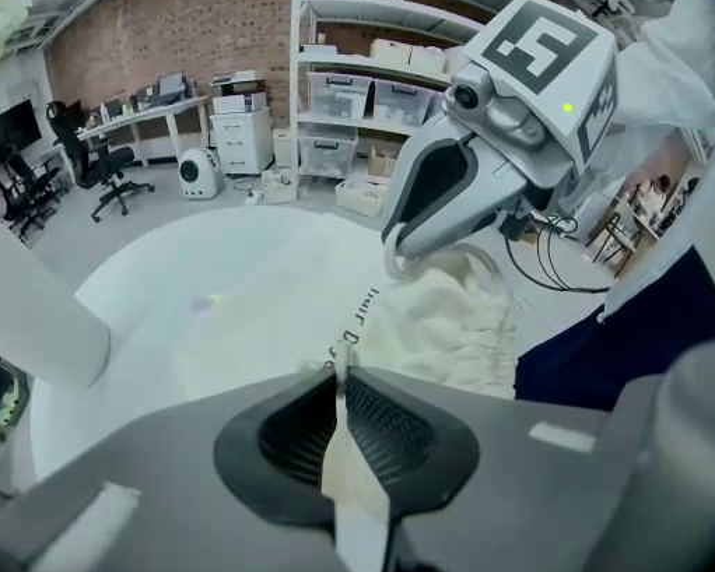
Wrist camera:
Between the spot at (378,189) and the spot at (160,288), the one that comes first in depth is the spot at (160,288).
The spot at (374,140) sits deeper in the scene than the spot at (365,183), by 0.23 meters.
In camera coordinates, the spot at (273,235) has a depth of 0.26 meters.
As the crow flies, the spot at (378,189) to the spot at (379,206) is 0.18 meters.
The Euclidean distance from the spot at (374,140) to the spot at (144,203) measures 2.23 meters.
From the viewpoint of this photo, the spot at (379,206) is 1.42 meters away.
